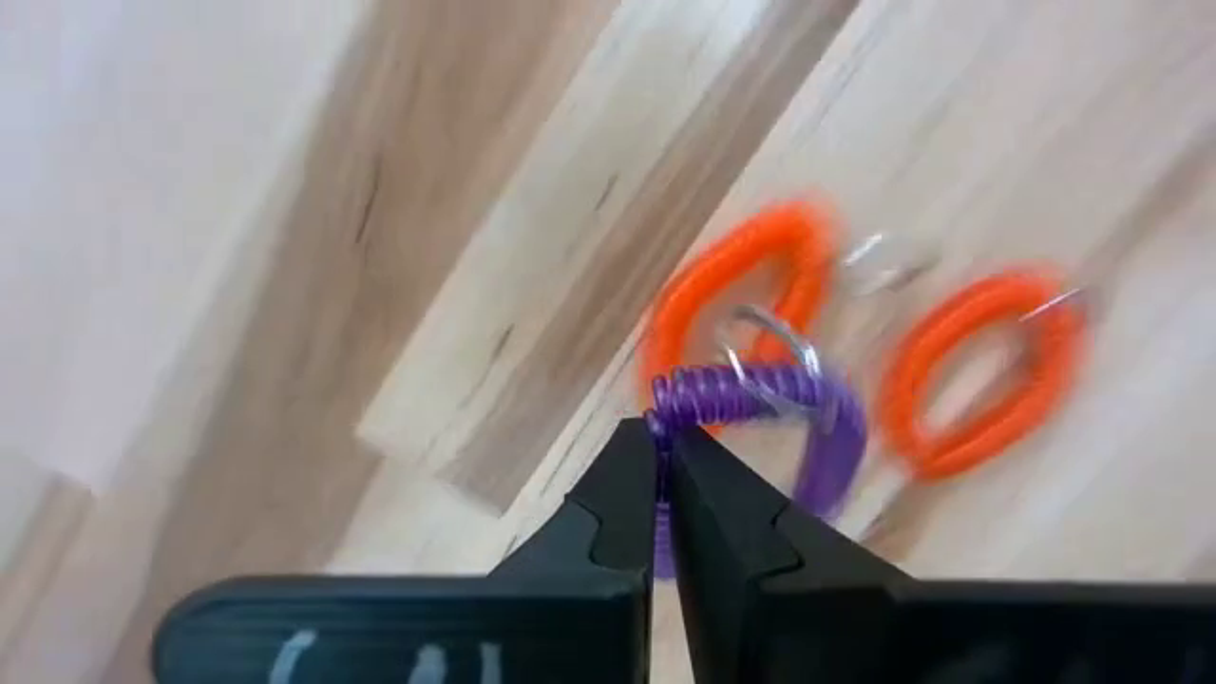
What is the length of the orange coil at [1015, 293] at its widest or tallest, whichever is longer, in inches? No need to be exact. 2in
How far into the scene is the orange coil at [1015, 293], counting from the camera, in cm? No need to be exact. 15cm
